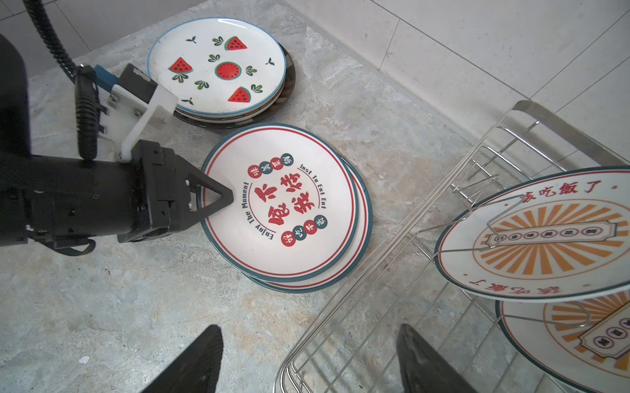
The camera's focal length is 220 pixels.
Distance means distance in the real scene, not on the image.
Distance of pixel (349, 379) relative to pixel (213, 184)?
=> 24.7 cm
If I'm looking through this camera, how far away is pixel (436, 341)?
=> 26.1 cm
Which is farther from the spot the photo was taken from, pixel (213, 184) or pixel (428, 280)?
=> pixel (428, 280)
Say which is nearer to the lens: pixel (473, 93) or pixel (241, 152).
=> pixel (241, 152)
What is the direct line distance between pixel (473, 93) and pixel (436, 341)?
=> 37.3 cm
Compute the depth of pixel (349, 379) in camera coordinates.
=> 24.0 cm
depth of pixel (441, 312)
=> 27.3 cm
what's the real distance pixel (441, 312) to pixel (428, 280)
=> 3.8 cm
